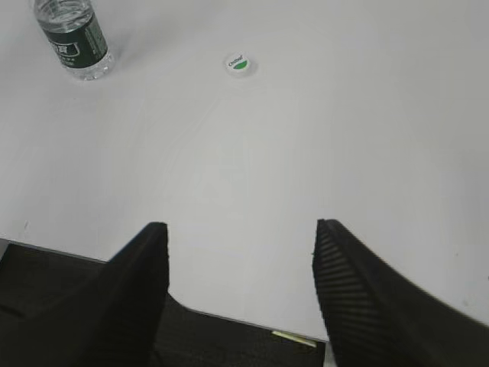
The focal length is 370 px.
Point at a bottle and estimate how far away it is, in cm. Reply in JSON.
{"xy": [74, 34], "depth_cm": 40.0}
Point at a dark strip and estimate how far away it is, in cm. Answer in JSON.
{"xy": [228, 336], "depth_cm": 84.3}
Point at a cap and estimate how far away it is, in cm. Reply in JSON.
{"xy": [239, 64], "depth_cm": 45.5}
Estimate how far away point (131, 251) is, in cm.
9.5
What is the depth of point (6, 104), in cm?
43.2
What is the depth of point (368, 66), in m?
0.46
